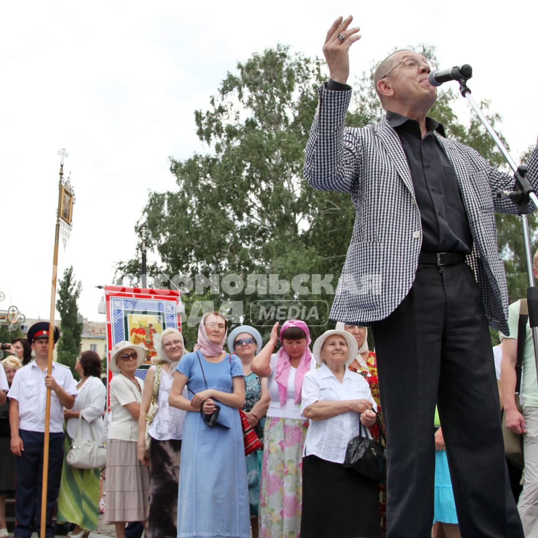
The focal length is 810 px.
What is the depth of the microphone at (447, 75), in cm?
288.3
